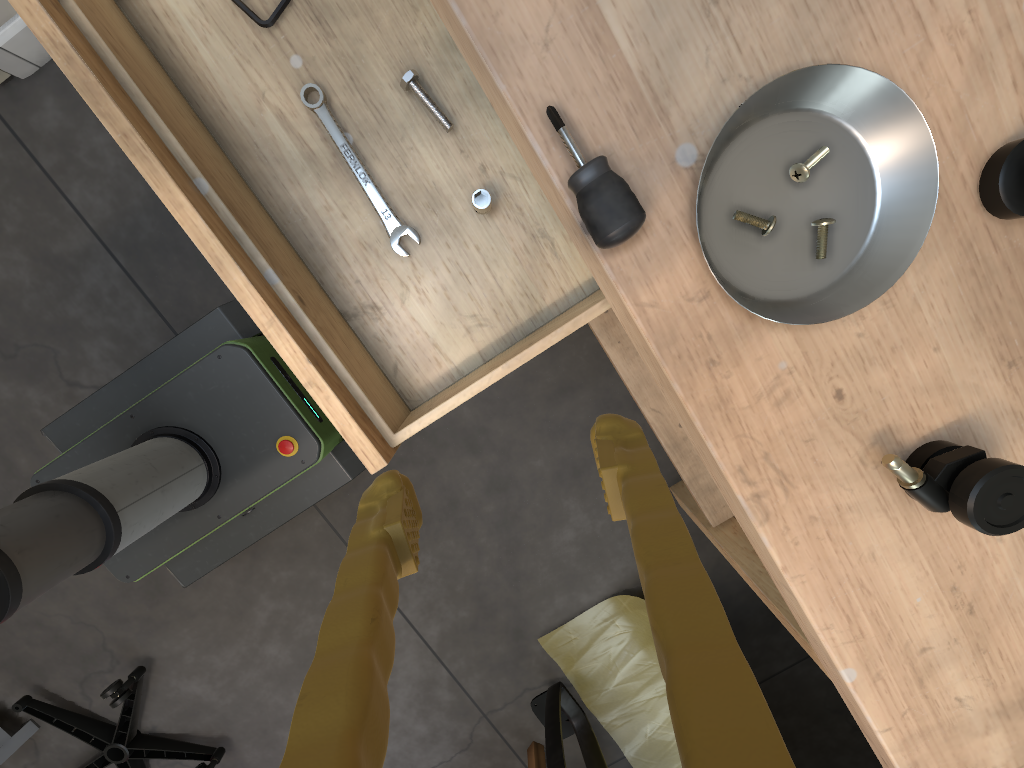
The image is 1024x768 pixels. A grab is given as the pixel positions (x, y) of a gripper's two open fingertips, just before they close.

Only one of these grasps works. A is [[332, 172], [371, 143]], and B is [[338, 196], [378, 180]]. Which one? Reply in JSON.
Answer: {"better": "A", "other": "slips"}

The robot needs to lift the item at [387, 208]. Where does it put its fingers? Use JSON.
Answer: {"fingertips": [[344, 184], [376, 163]]}

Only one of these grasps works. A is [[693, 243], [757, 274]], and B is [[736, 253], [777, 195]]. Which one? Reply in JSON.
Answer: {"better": "B", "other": "misses"}

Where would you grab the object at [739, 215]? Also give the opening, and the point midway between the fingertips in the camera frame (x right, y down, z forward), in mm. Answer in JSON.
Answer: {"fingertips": [[735, 258], [769, 187]], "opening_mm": 48, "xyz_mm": [158, -106, 293]}

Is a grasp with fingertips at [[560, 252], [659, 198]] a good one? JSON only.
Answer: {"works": true}

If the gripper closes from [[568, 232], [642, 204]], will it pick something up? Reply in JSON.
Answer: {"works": true}

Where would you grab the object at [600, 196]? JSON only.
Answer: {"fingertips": [[563, 229], [637, 185]]}

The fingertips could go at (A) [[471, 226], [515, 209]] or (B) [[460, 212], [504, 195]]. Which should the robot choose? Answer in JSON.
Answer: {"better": "B", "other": "blocked"}

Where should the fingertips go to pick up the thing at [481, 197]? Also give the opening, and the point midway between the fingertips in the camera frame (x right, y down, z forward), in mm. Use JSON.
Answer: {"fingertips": [[462, 207], [502, 200]], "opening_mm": 40, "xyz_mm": [-29, -175, 433]}

